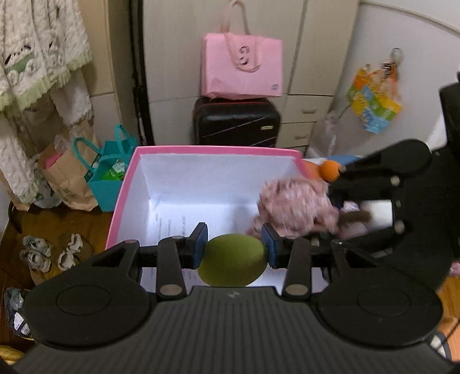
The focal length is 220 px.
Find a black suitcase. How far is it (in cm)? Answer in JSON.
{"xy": [221, 121], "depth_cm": 79.3}
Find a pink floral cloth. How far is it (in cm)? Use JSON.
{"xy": [297, 206], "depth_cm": 15.2}
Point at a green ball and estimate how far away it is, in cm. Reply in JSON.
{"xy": [233, 260], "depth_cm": 12.1}
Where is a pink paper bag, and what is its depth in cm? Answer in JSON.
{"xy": [240, 66], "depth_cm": 74.8}
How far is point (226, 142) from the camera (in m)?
0.85
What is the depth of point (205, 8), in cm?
63.1
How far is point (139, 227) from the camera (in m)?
0.24
